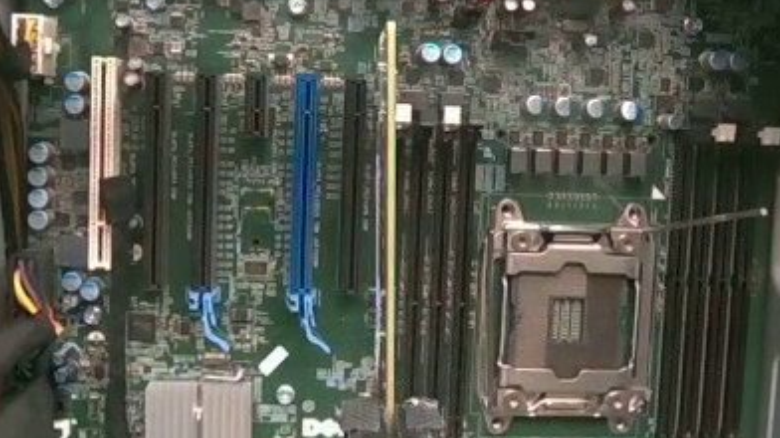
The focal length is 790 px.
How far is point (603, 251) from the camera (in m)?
0.340
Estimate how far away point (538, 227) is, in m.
0.337
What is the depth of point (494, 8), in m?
0.334
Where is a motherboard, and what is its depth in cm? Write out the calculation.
Position in the image: (522, 174)
Edges: (34, 245), (764, 232)
Size in the image = sqrt((764 - 34)^2 + (245 - 232)^2) = 730 px
Actual size: about 31.8 cm
Depth = focal length * actual size / size in the image = 790 * 31.8 / 730 = 34.4 cm
